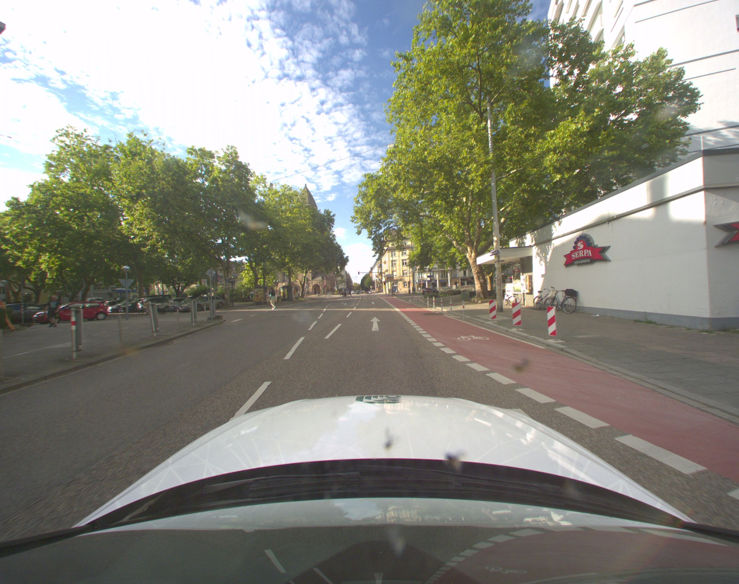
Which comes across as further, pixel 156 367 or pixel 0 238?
pixel 0 238

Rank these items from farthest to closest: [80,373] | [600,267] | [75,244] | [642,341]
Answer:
[75,244] > [600,267] > [642,341] > [80,373]

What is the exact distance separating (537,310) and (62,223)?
4748cm

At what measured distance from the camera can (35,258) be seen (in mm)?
32979

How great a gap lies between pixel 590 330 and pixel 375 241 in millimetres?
22484

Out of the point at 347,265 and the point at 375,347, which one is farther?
the point at 347,265

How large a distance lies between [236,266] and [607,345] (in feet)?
151

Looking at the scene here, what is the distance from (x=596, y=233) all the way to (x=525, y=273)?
6.38 metres

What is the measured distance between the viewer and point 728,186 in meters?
6.89

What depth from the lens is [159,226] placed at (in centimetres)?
2338

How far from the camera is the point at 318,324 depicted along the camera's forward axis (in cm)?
1215

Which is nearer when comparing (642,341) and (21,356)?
(642,341)

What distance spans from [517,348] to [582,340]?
191 cm

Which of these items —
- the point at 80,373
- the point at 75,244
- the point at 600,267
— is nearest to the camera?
the point at 80,373

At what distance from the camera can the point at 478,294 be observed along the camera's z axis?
22678 mm

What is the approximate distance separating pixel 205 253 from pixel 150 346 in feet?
111

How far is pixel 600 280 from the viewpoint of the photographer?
10.7 m

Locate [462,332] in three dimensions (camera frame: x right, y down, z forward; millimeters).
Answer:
(2922, 1399, 9197)

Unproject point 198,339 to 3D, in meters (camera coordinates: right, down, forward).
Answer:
(-6.03, 1.67, 9.48)

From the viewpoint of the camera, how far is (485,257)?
1837 cm

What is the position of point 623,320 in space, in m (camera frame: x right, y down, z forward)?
(8.41, 1.01, 9.32)

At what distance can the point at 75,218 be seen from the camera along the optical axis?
2953 centimetres

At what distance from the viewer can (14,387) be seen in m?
4.76
